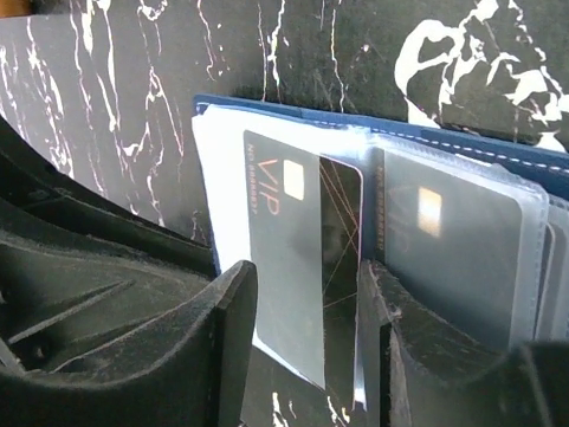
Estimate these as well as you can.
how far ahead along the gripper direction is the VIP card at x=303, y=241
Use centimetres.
1.6
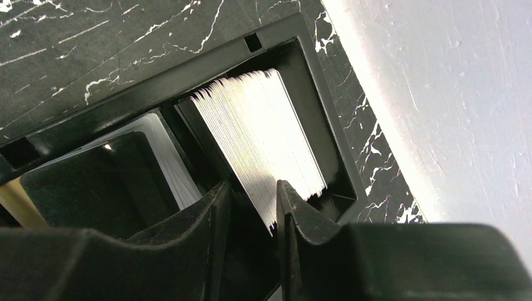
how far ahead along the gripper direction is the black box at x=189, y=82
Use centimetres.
3.6
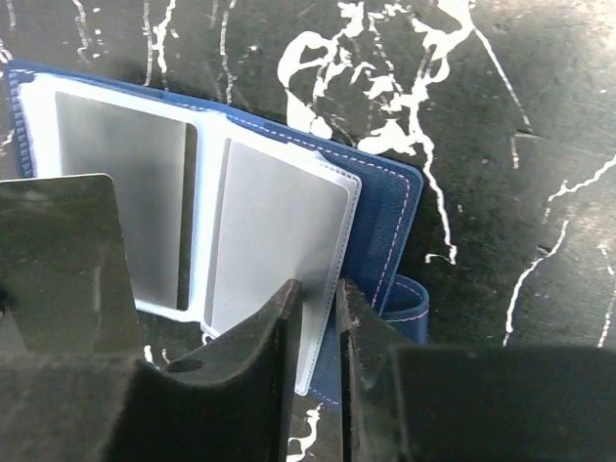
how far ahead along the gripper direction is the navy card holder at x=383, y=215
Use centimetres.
1.4
